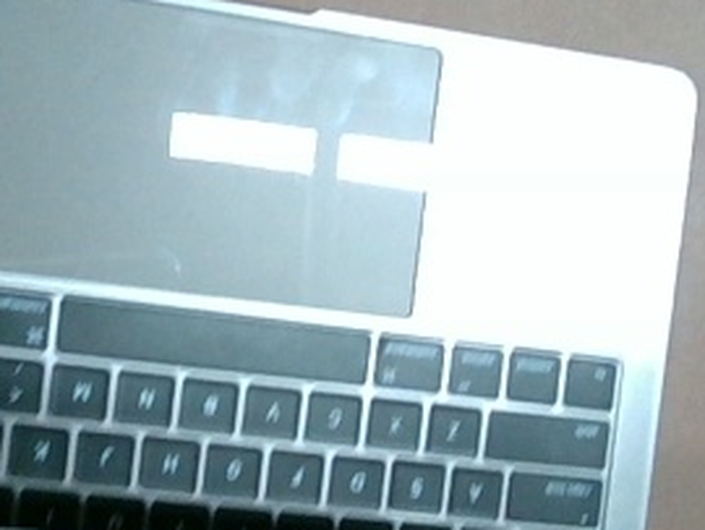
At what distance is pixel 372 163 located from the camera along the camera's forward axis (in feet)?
1.00

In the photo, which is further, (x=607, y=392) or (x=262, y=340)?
(x=607, y=392)

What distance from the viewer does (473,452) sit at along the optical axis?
0.31m

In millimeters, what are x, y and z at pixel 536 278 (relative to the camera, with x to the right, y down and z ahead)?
(55, 4, 318)

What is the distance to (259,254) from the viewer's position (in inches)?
11.67

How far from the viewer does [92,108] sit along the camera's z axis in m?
0.28

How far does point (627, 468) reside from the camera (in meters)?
0.33

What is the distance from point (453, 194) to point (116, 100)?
0.10m

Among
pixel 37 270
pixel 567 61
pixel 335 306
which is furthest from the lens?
pixel 567 61

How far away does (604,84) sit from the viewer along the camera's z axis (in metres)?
0.33

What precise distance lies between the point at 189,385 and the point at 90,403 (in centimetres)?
2.9

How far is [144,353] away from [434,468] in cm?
9.4

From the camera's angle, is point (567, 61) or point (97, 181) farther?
point (567, 61)

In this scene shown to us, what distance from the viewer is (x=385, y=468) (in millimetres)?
306

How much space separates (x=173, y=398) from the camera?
29.0 cm

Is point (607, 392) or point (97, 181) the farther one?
point (607, 392)

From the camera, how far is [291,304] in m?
0.30

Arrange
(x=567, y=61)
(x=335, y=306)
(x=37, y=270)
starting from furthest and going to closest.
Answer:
(x=567, y=61), (x=335, y=306), (x=37, y=270)

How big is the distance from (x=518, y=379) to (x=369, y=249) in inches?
2.41

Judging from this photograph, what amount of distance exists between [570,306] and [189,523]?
5.25 inches

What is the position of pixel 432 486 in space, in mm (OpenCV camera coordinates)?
(23, 67, 309)

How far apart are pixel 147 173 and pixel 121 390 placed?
6.3cm

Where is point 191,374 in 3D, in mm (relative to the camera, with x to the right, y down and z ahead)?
(-47, 32, 291)
